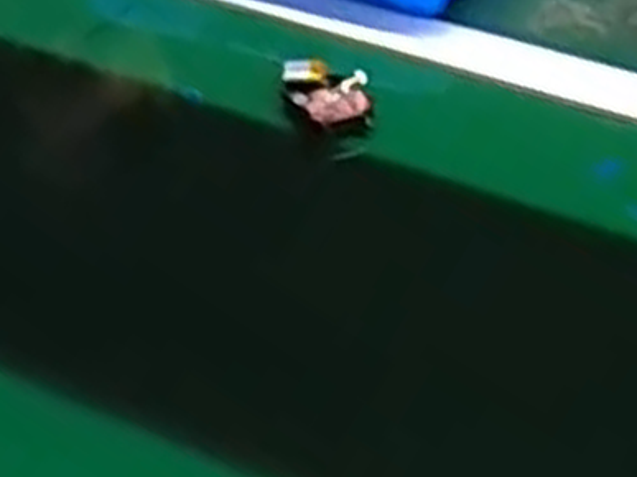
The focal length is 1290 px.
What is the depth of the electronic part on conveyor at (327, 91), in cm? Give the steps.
Edges: (281, 95), (370, 95)
Real size ≈ 4.5 cm
Size in pixels = 370 − 281 = 89 px
Distance = focal length × real size ÷ size in pixels = 1290 × 4.5 ÷ 89 = 65.2 cm
